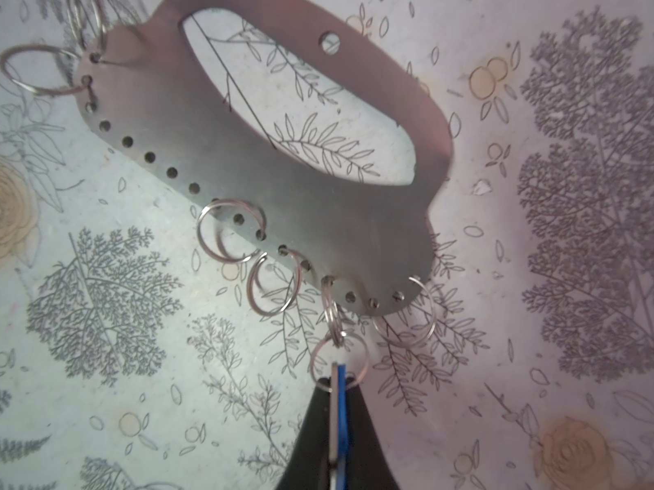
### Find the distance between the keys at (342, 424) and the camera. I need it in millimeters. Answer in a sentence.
In camera coordinates, the keys at (342, 424) has a depth of 76 mm.

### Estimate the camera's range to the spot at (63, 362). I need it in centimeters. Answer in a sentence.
From where the picture was taken, the spot at (63, 362) is about 11.6 cm away.

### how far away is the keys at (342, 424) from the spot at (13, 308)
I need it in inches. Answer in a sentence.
A straight line from the spot at (13, 308) to the keys at (342, 424) would be 5.5 in long.

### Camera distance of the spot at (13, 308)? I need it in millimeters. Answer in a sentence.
From the lens, the spot at (13, 308) is about 116 mm away.

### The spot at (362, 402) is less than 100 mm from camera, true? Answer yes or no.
Yes

